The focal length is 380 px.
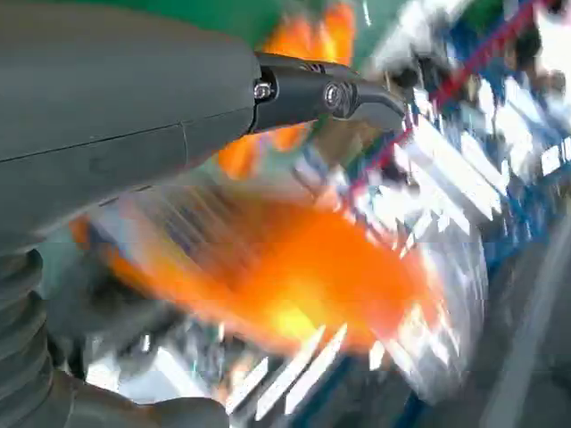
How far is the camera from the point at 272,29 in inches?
20.42

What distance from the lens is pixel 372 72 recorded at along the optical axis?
3.318ft

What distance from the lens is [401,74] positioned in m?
0.982

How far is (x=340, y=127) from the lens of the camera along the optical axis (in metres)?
1.061
